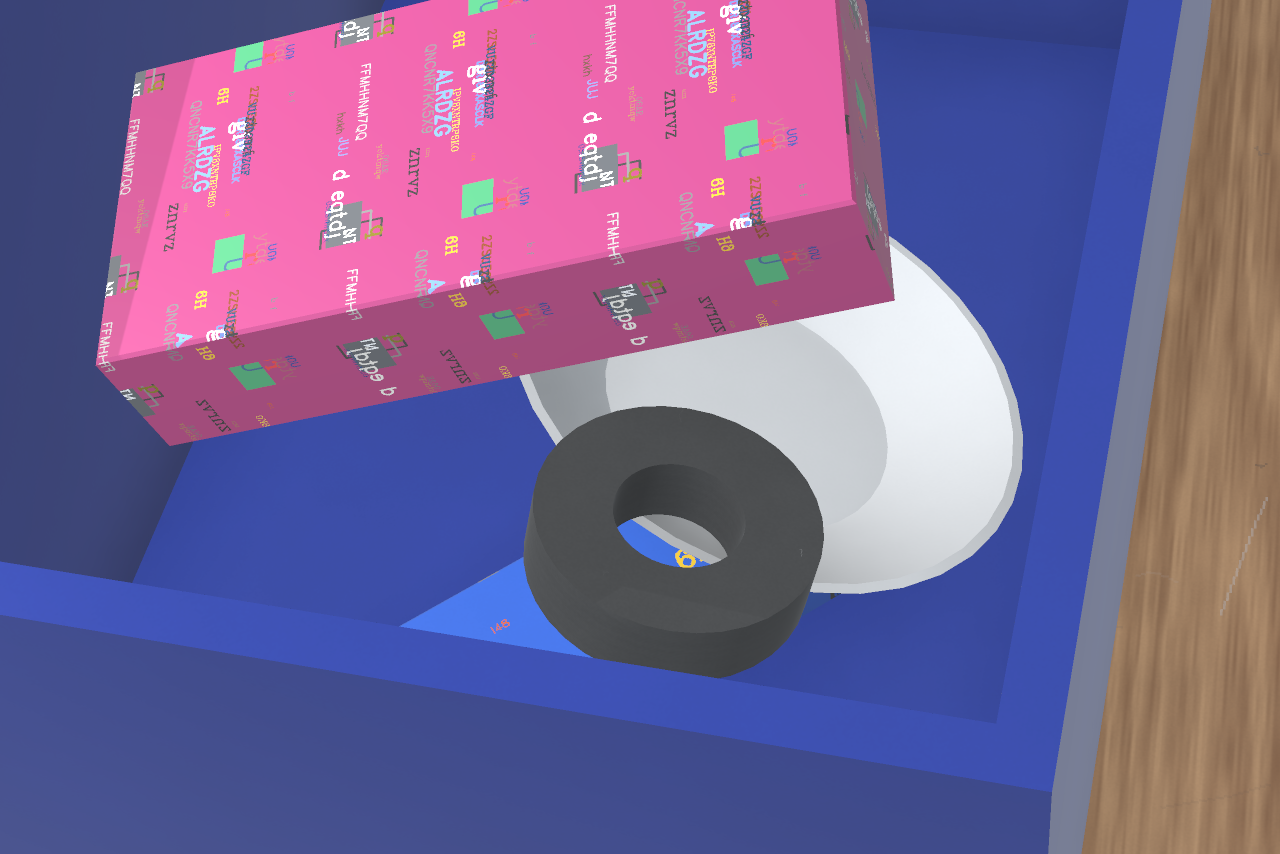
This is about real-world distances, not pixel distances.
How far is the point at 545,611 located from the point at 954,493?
0.137 metres

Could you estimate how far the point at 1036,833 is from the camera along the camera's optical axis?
0.402m

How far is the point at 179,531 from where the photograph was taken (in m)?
0.709

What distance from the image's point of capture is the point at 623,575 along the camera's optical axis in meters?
0.536

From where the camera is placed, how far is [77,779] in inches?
19.35

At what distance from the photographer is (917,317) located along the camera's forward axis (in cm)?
66.7

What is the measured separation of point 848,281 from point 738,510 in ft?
0.272

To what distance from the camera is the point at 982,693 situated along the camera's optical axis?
0.645m

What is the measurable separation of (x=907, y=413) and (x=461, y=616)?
0.137 m

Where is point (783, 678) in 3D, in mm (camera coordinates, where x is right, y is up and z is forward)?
(41, -71, 655)

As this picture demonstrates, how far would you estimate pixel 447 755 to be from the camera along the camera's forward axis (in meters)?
0.435

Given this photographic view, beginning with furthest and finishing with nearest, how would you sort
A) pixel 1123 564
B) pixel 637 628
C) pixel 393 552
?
pixel 393 552, pixel 1123 564, pixel 637 628

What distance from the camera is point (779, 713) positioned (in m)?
0.403

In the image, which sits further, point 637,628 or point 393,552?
point 393,552

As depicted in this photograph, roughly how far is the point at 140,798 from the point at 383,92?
6.61 inches

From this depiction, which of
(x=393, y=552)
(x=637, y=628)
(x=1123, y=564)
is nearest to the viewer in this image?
(x=637, y=628)

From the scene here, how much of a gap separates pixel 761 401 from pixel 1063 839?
0.201 m

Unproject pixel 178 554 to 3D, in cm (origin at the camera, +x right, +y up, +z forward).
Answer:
(-14.0, -3.9, 70.4)

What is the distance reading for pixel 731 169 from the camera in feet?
1.603

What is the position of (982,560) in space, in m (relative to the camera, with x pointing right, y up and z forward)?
(0.099, -0.039, 0.670)

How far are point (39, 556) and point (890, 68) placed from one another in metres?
0.331

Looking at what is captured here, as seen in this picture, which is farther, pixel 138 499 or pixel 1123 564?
pixel 138 499

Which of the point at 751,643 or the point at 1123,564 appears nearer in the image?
the point at 751,643
